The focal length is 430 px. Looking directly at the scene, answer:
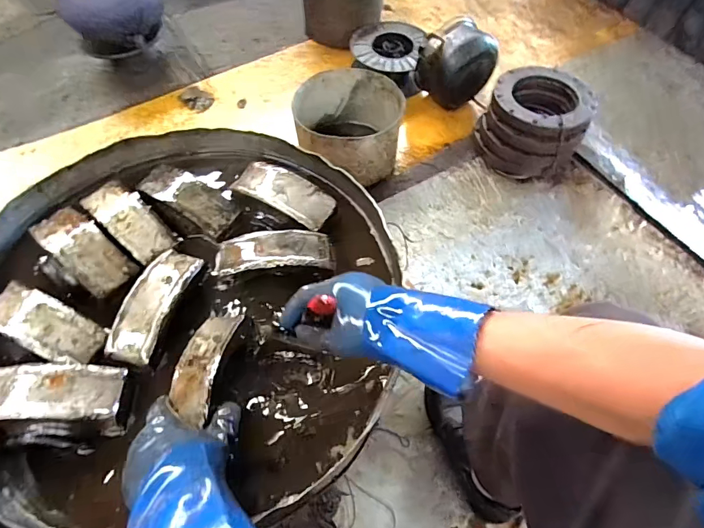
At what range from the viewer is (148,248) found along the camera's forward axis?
59.6cm

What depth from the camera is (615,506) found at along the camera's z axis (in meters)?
0.363

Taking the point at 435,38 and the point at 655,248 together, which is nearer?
the point at 655,248

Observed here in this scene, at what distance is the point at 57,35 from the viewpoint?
135.7 cm

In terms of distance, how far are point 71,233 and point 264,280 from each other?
26.8 centimetres

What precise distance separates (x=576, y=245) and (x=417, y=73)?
26.49 inches

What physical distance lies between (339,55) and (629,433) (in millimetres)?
1400

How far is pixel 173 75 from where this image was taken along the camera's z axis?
1.349 meters

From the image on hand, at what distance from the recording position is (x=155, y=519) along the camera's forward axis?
0.346m

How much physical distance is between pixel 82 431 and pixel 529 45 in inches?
65.42

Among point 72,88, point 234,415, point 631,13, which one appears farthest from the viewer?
point 631,13

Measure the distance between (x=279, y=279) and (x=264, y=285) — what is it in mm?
22

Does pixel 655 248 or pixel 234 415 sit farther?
pixel 655 248

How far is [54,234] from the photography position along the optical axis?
22.89 inches

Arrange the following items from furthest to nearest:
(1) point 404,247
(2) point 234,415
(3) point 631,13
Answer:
(3) point 631,13
(1) point 404,247
(2) point 234,415

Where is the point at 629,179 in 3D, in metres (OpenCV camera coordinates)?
(0.749, -0.228, 1.155)

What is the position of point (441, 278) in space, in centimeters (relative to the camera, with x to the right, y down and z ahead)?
(20.8, 3.4, 100.0)

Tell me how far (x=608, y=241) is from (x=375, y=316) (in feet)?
2.937

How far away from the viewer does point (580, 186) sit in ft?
3.648

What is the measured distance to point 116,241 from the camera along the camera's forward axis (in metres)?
0.590

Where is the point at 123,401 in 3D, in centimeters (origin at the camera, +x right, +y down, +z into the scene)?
(-26.8, 16.2, 50.2)

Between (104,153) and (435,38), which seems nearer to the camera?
(104,153)

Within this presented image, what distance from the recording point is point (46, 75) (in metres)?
1.319
